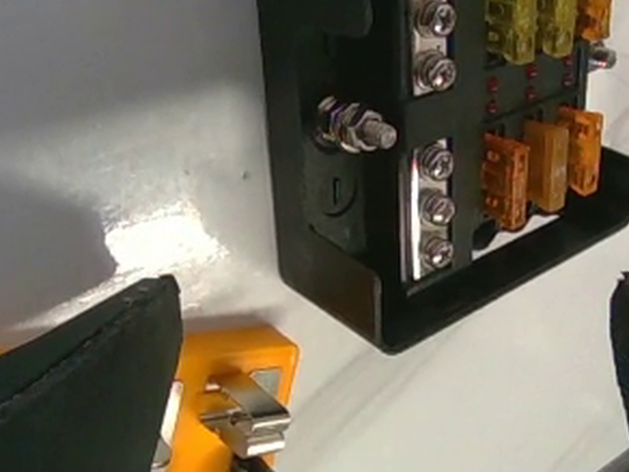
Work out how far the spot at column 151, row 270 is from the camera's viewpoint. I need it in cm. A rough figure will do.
Its depth is about 17 cm.
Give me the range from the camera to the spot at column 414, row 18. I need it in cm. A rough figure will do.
Somewhere near 15 cm.
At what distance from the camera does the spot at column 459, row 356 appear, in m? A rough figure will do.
0.24 m.
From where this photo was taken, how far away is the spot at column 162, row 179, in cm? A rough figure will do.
16 cm, roughly.
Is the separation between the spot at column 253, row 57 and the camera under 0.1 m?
No.
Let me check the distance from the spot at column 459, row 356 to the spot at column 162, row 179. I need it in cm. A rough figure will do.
I'd say 11 cm.
